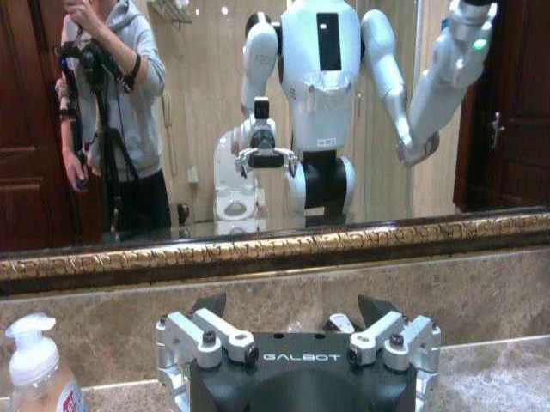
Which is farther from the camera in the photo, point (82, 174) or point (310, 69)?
point (82, 174)

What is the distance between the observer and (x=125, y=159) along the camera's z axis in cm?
81.8

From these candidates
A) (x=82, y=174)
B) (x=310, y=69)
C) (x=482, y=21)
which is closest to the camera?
(x=482, y=21)

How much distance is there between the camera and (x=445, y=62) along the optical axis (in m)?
0.396

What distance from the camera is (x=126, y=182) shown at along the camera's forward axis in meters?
0.844

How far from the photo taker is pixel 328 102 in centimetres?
49.7

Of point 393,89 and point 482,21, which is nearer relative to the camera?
point 482,21

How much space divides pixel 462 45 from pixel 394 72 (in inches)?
7.37

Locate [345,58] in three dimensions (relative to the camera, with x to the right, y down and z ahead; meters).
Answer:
(0.124, -0.201, 0.506)

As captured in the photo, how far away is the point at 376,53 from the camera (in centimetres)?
55.9

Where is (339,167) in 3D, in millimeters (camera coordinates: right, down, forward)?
(124, -57, 553)

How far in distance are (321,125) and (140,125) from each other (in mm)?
572

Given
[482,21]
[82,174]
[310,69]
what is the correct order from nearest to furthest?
[482,21] → [310,69] → [82,174]

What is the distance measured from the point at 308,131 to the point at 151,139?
53.5cm

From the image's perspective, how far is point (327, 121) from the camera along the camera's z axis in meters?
0.506

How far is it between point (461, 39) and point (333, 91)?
0.192 m

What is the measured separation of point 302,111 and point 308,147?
5.1 cm

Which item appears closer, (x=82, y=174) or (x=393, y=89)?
(x=393, y=89)

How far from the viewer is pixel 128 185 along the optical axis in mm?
848

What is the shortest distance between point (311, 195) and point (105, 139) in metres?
0.639

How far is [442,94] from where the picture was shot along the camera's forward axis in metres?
0.435

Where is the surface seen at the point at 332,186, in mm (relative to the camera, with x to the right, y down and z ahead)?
(107, -28, 542)

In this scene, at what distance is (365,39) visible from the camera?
1.866ft
